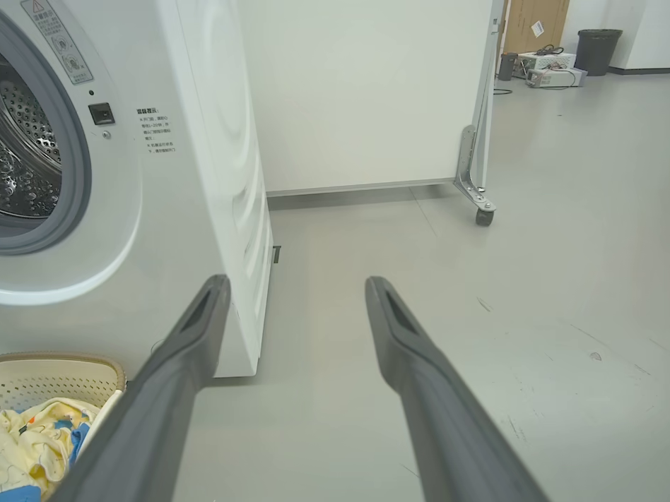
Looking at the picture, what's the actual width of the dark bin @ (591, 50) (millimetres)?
235
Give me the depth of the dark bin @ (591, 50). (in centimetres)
230.3
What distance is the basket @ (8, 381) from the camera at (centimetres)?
54.9
